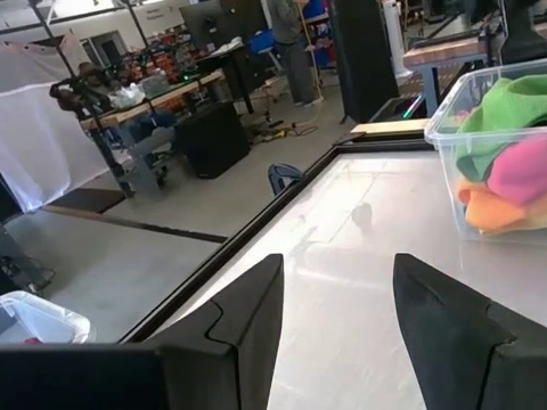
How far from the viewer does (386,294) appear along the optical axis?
0.417 m

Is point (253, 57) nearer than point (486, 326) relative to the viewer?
No

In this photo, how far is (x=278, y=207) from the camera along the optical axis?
2.300 ft

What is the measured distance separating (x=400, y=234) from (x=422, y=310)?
0.449 m

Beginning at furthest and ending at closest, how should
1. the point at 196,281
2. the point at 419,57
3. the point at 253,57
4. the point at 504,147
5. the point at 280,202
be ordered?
the point at 253,57
the point at 419,57
the point at 280,202
the point at 196,281
the point at 504,147

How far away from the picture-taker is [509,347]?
5.4cm

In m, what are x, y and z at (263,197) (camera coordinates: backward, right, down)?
(-2.947, -0.067, -0.058)

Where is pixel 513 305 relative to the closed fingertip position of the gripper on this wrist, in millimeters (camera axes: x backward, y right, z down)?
(-234, 217, 80)

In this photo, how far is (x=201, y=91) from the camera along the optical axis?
4.120 meters

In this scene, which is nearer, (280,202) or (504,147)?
(504,147)

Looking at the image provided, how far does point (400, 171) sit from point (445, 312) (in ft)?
2.092

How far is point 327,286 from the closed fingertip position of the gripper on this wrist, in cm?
37.2

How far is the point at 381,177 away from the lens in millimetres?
672

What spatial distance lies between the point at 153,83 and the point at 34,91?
3.839 ft

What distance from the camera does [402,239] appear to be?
0.493 meters

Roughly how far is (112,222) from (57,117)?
1307 millimetres

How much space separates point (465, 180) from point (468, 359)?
1.327 ft

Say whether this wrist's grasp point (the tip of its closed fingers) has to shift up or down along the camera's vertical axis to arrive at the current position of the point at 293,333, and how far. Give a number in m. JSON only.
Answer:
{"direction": "down", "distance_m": 0.125}

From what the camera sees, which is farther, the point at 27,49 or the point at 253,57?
the point at 253,57

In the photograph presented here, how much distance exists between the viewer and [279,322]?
0.094 meters

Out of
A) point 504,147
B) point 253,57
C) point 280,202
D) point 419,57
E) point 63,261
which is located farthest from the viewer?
point 253,57

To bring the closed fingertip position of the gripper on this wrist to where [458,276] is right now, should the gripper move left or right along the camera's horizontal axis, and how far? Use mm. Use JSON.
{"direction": "right", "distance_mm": 190}

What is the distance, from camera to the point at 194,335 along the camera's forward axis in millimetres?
61

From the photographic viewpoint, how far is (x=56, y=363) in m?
0.036

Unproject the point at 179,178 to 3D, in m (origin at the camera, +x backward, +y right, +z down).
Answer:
(-4.072, -0.991, -0.286)

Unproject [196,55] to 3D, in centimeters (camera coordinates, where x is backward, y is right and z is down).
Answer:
(-443.3, -88.5, -175.5)

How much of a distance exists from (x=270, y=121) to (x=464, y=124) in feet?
14.367
